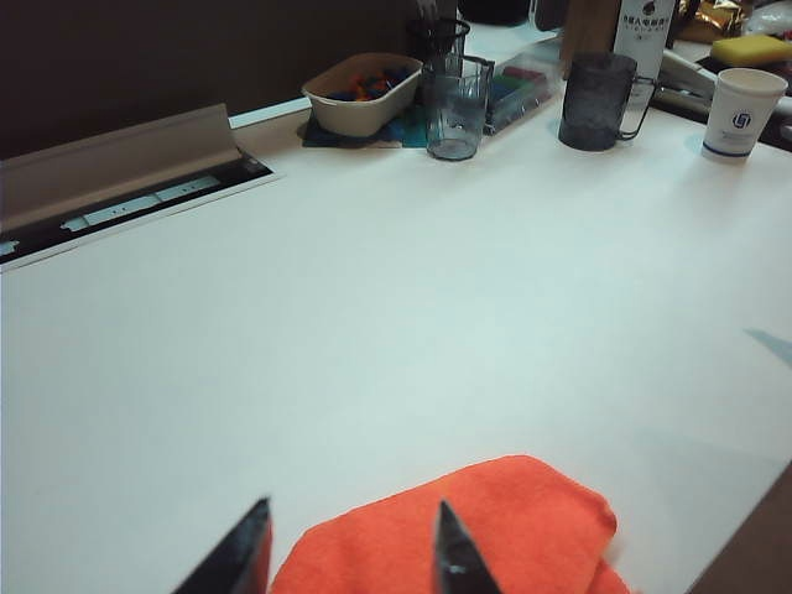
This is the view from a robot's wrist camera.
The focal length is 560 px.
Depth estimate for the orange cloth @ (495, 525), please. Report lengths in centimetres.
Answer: 30.9 cm
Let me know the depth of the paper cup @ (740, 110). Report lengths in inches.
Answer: 24.8 in
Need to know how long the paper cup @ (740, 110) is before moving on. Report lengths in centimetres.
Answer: 10.1 cm
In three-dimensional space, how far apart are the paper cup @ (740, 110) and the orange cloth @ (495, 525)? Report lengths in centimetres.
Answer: 56.7 cm
